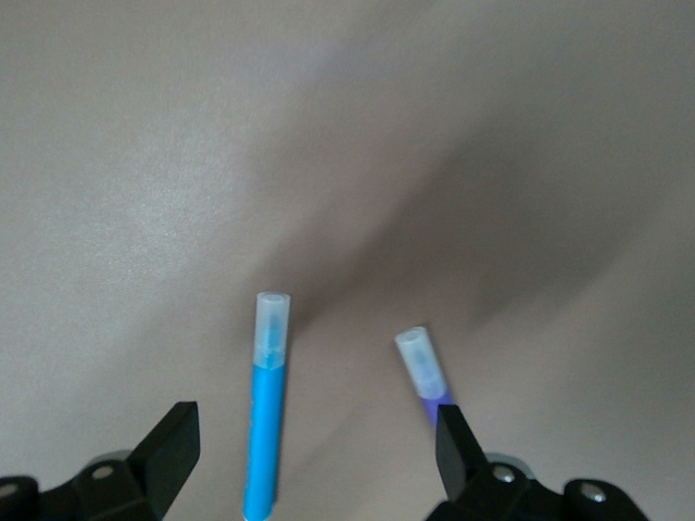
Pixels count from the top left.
<question>Estimate the real-world distance between the point at (629, 219) and the point at (513, 323). (Unit: m) A rough figure will do. Tell me briefly.</question>
<answer>0.08 m or so.</answer>
<question>Could you estimate how far the point at (629, 219) is from the camera? (Unit: m) A rough figure will do. Tell me briefly.</question>
<answer>0.21 m or so.</answer>
<question>More than 0.08 m between the camera and the point at (470, 67)? Answer yes or no.</question>
<answer>Yes.</answer>
<question>Depth of the point at (570, 231) from the viewer? (Unit: m) A rough figure will do. Tell me briefly.</question>
<answer>0.21 m.</answer>
<question>How much distance separates the camera from the point at (508, 284)? (Unit: m) A rough figure will do. Tell me briefly.</question>
<answer>Depth: 0.22 m.</answer>
<question>Tell me the distance from the viewpoint to the point at (281, 199). (Unit: m) A rough figure will do. Tell me briefly.</question>
<answer>Maybe 0.20 m.</answer>
